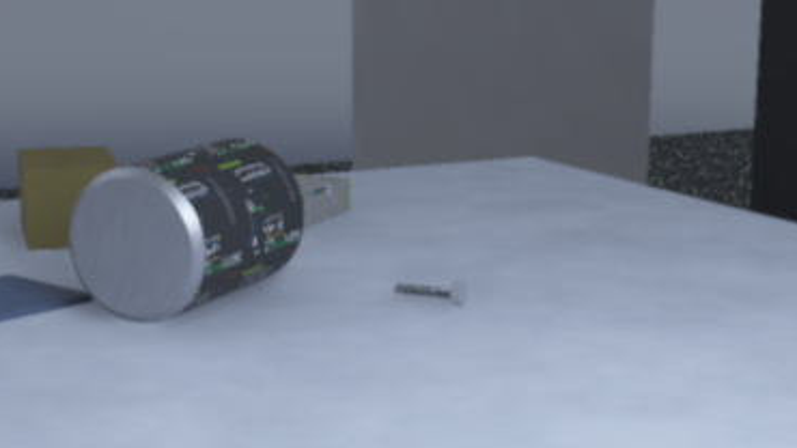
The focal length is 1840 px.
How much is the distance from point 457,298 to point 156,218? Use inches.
6
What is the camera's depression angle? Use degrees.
11
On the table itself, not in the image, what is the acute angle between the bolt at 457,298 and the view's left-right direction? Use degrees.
23
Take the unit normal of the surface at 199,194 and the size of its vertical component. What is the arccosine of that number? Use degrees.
49
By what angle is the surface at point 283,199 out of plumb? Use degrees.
18
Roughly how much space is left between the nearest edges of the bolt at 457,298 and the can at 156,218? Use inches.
2
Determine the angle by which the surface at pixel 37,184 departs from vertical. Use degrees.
0
